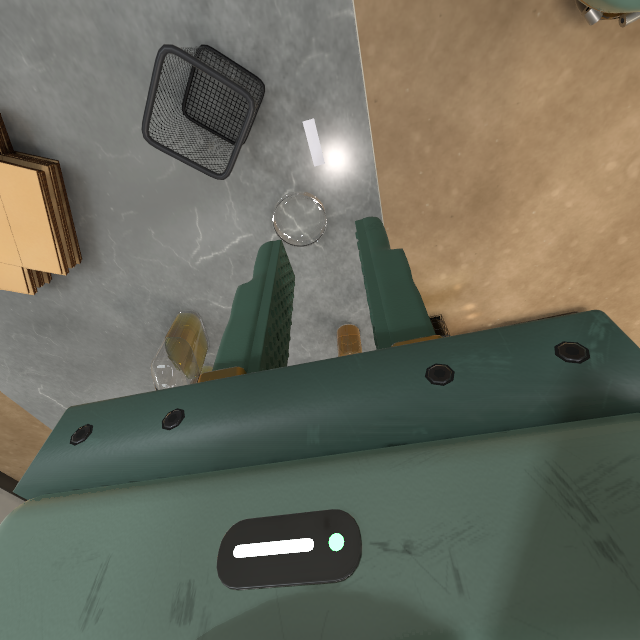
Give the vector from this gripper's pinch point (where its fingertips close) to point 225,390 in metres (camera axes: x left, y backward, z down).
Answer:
(0.020, 0.080, 0.044)

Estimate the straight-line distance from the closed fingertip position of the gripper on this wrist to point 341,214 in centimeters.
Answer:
26.6

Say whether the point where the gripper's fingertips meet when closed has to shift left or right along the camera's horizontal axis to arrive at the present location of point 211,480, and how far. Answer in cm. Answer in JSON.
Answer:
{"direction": "left", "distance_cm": 1.9}

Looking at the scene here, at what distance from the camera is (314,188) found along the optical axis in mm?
379

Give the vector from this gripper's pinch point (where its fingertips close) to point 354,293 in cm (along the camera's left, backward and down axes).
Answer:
(-4.5, -32.1, -0.6)

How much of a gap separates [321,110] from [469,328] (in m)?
1.391

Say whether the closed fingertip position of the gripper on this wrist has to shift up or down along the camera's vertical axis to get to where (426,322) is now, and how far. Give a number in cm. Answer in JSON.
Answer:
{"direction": "down", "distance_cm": 3.1}

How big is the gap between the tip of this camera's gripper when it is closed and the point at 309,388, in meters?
0.096

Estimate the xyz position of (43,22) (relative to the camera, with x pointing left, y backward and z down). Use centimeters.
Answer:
(23.0, -28.9, -24.7)

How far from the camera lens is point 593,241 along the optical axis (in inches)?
49.72

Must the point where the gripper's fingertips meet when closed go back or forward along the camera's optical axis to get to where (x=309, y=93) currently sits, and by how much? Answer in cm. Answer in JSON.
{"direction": "forward", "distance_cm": 17.3}

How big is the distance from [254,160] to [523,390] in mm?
368

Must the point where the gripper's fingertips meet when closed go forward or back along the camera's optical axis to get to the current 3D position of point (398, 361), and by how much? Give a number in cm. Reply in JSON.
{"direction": "back", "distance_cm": 8.6}

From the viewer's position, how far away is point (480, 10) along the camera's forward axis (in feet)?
2.805

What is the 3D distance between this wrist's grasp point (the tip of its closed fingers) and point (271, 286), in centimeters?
4.0

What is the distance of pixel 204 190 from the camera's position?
380mm

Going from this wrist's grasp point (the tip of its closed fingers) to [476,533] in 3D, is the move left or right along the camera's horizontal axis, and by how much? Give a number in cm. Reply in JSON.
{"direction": "right", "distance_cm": 1.7}

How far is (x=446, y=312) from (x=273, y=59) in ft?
4.322

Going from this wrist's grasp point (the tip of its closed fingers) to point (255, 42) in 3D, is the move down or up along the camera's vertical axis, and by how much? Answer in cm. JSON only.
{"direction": "up", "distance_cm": 20.8}

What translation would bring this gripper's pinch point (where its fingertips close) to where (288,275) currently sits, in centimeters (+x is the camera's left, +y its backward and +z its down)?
(1.4, 0.8, 1.2)
